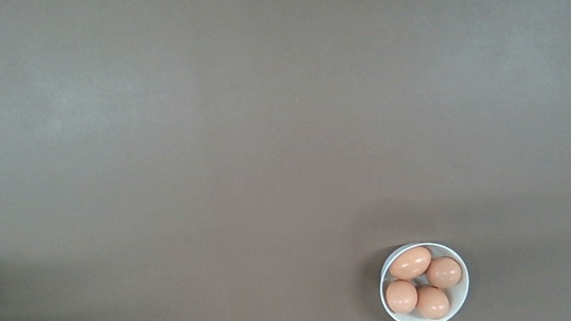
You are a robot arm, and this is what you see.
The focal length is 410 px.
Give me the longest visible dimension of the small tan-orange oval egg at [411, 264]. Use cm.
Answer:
5.9 centimeters
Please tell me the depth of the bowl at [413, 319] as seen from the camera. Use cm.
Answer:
55.0 centimeters
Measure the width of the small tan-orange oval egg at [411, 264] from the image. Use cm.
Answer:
3.6 centimeters
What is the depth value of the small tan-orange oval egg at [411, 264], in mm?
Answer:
538 millimeters
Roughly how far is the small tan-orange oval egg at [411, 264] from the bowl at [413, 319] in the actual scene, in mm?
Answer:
76 millimeters
